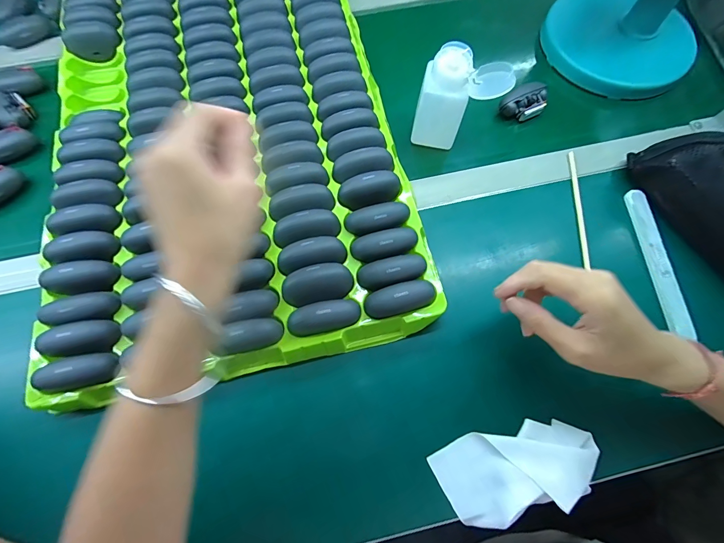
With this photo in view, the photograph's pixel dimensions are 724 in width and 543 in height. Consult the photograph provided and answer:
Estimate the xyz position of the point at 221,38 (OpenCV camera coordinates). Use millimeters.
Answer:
(-181, -300, 431)

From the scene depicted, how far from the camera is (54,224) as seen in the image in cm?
33.5

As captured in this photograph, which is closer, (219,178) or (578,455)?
(219,178)

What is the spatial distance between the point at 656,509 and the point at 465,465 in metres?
0.851

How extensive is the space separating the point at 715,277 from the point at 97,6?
811 millimetres

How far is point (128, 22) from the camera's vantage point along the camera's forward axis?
0.436 metres

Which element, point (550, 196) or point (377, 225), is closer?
point (377, 225)

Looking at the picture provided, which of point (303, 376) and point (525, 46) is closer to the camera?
point (303, 376)

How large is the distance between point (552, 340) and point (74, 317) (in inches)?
16.28

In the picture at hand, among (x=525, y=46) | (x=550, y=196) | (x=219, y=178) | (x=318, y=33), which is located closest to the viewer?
(x=219, y=178)

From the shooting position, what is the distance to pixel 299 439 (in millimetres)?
315

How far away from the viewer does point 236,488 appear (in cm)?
29.3

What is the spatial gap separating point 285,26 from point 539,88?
13.40 inches

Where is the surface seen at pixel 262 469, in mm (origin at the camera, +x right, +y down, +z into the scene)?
(-89, 178, 302)

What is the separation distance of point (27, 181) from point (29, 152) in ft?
0.115

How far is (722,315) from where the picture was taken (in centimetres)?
34.4

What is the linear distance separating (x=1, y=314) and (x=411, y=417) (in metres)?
0.537

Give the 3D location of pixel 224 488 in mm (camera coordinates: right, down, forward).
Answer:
(-119, 187, 290)

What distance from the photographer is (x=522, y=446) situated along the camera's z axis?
29.7 centimetres

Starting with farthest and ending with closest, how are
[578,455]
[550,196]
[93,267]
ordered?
1. [550,196]
2. [93,267]
3. [578,455]

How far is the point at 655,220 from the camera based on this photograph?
0.373 m

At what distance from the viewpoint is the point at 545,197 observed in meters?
0.400

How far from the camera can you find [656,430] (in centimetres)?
31.7
